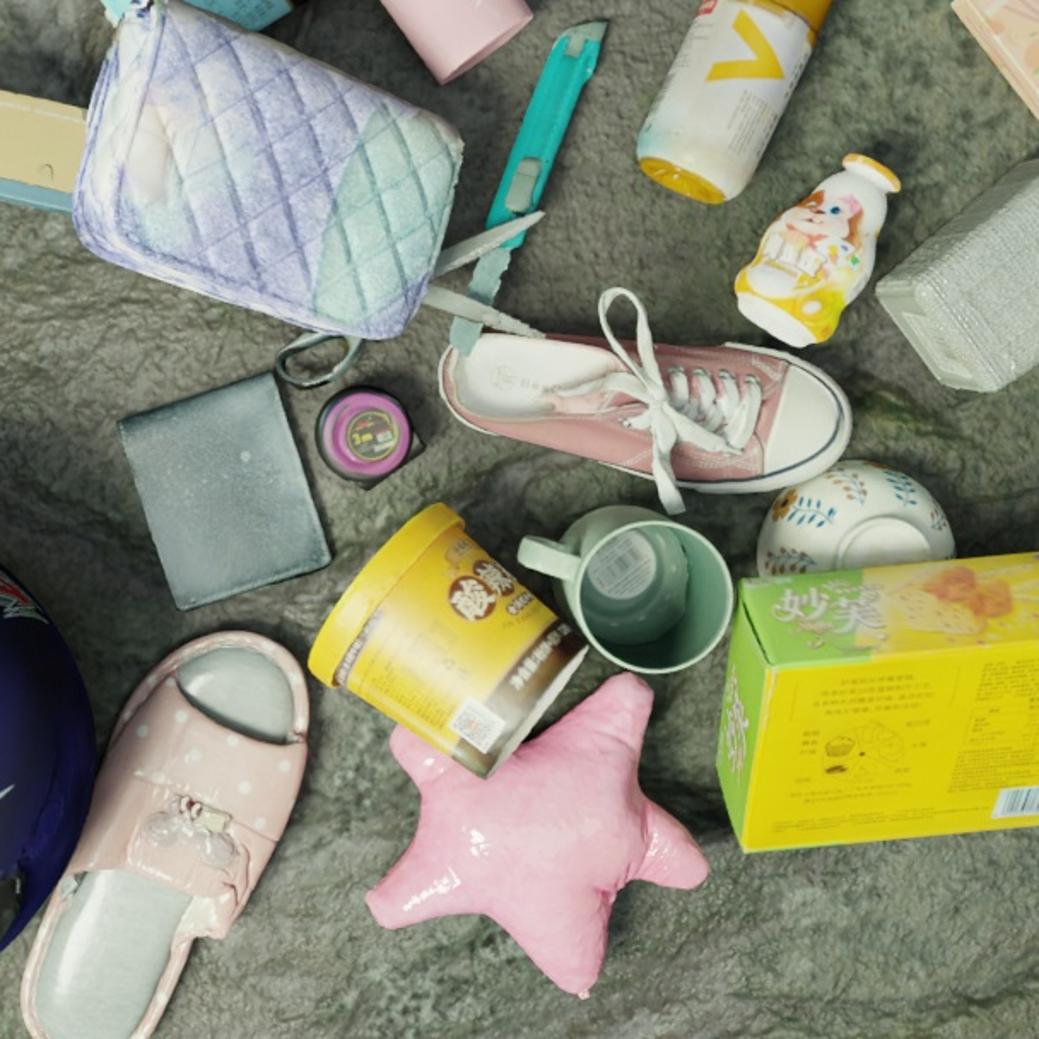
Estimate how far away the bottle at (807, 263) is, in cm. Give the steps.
Opposite edges: (879, 161), (765, 331)
True size parallel to the image plane ≈ 11.7 cm
Apparent size = √((879 - 765)² + (331 - 161)²) = 205 px
Focal length ≈ 1570 px
Depth = focal length · true size / apparent size = 1570 · 11.7 / 205 = 89.6 cm
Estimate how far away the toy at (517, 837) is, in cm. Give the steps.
Opposite edges: (380, 880), (706, 878)
True size parallel to the image plane ≈ 18.7 cm
Apparent size = √((706 - 380)² + (880 - 878)²) = 326 px
Depth = focal length · true size / apparent size = 1570 · 18.7 / 326 = 90.1 cm
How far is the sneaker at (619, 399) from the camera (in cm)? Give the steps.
Opposite edges: (481, 333), (824, 471)
True size parallel to the image plane ≈ 20.8 cm
Apparent size = √((824 - 481)² + (471 - 333)²) = 370 px
Depth = focal length · true size / apparent size = 1570 · 20.8 / 370 = 88.3 cm
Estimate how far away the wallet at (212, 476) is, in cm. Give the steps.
Opposite edges: (196, 394), (258, 588)
True size parallel to the image plane ≈ 11.9 cm
Apparent size = √((258 - 196)² + (588 - 394)²) = 204 px
Depth = focal length · true size / apparent size = 1570 · 11.9 / 204 = 91.6 cm
